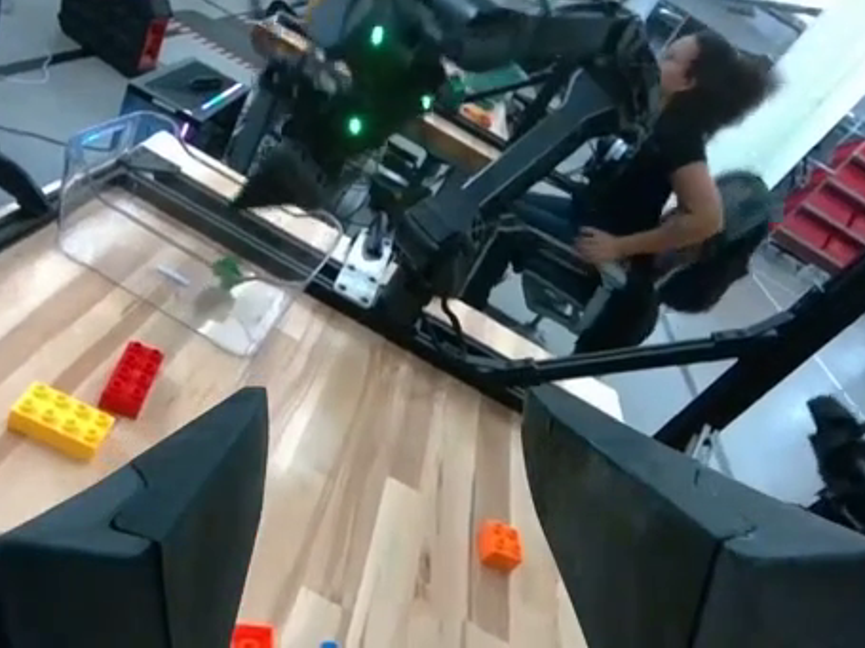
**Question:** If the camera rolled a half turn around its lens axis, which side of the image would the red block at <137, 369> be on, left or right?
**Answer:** right

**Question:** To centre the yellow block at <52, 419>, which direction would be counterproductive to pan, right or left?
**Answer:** right

